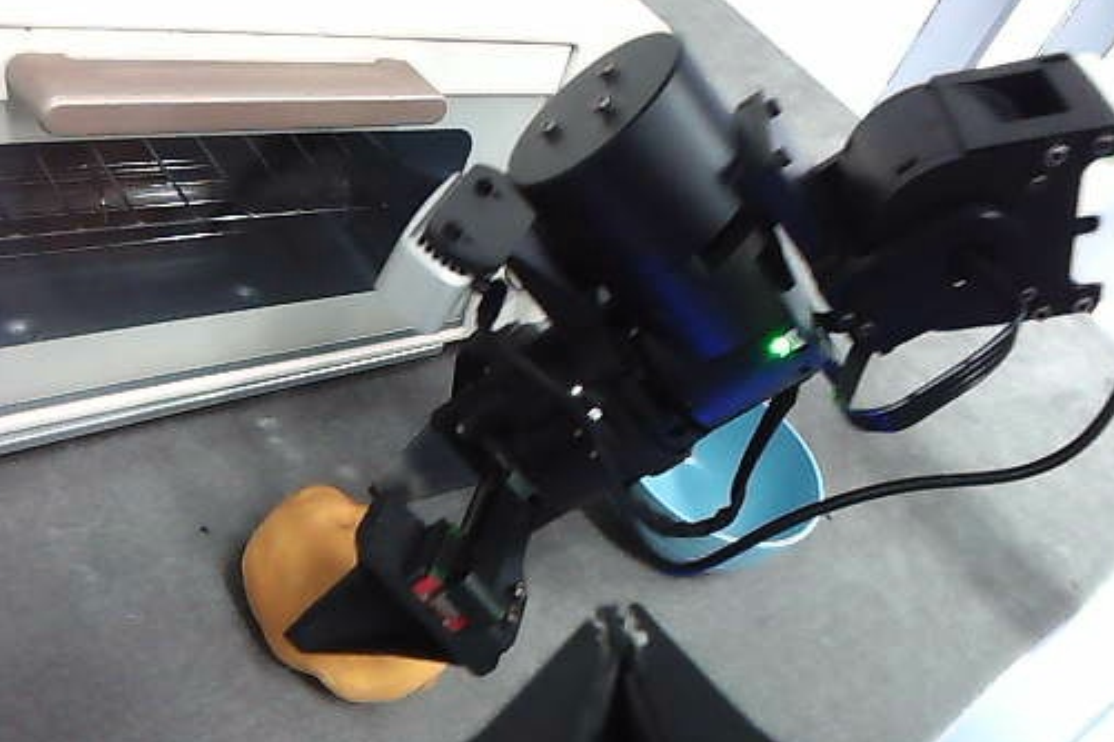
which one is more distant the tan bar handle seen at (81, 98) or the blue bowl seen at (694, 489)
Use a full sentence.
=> Of the two, the tan bar handle seen at (81, 98) and the blue bowl seen at (694, 489), the farther is the blue bowl.
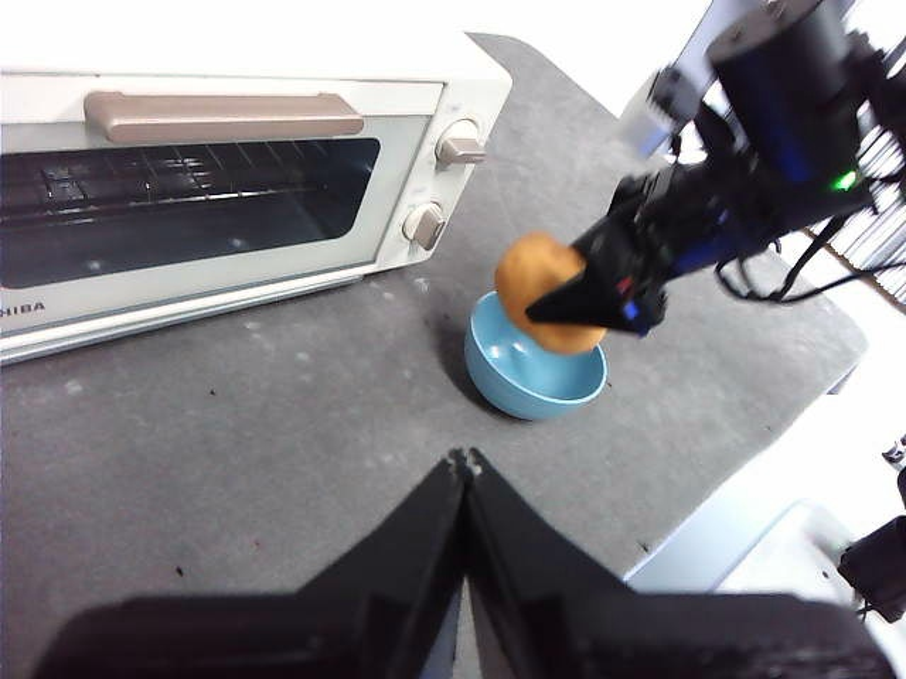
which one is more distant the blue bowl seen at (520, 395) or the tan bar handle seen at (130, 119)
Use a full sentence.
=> Of the two, the blue bowl seen at (520, 395) and the tan bar handle seen at (130, 119), the farther is the blue bowl.
